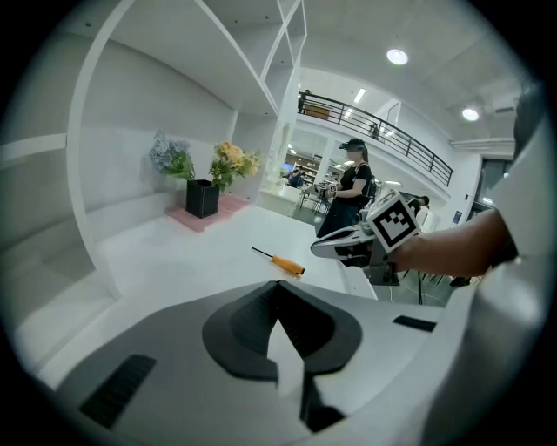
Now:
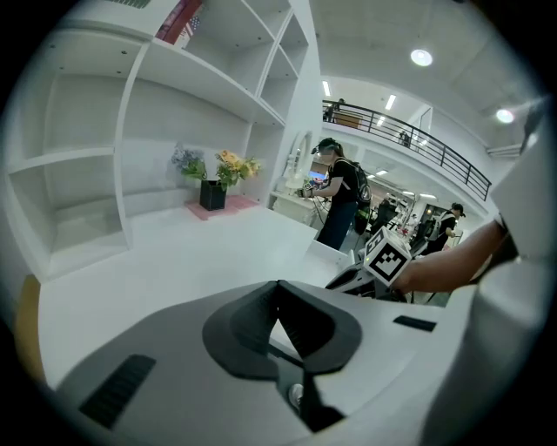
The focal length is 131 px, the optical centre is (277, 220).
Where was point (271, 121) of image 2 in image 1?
[265, 110]
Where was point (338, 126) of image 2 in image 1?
[309, 118]
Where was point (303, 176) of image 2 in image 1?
[279, 168]
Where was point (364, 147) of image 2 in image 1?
[333, 138]
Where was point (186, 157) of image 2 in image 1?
[169, 150]
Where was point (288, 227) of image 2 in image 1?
[289, 227]
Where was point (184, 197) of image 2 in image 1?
[165, 203]
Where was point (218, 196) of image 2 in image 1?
[210, 199]
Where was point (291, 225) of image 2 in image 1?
[290, 223]
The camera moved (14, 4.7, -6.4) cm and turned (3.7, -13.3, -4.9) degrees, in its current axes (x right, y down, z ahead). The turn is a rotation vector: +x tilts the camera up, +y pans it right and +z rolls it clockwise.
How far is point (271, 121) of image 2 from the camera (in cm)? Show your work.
Match in image 1: (265, 110)
Lens distortion: too large to triangulate
Depth ≈ 62.0 cm
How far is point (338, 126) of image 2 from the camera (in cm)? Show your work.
Match in image 1: (309, 118)
Lens distortion: too large to triangulate
Depth ≈ 323.2 cm
